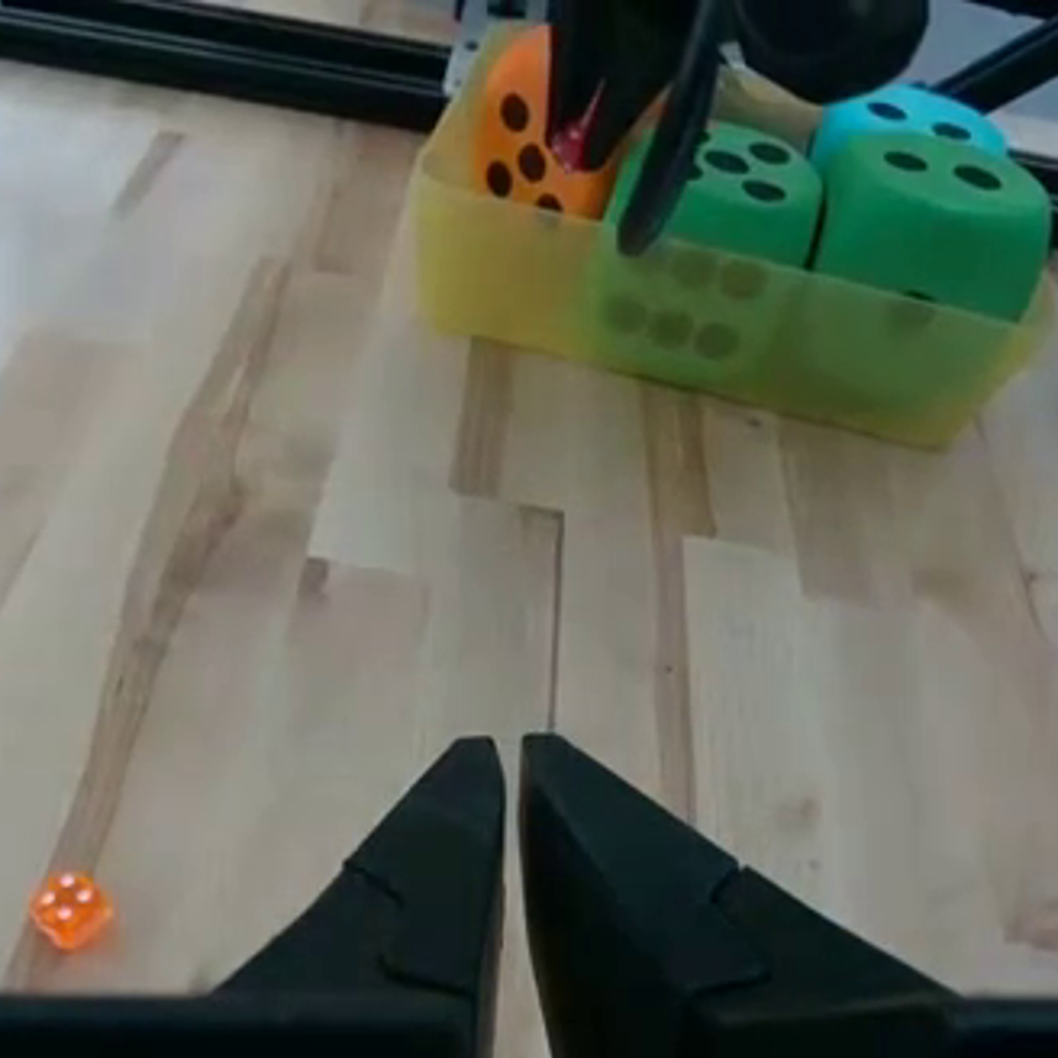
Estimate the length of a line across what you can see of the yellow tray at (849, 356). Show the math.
Actual span ~ 24.3 cm
Opposite edges: (414, 182), (982, 403)
Span in pixels = sqrt((982 - 414)**2 + (403 - 182)**2) = 609 px
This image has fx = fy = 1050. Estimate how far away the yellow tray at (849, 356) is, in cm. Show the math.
Distance = focal length * actual span / span in pixels = 1050 * 24.3 / 609 = 41.9 cm
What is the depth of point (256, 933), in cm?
26.9
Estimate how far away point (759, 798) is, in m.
0.315
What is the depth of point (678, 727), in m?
0.328
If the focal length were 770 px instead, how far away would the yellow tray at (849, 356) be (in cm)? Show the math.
Distance = focal length * actual span / span in pixels = 770 * 24.3 / 609 = 30.7 cm
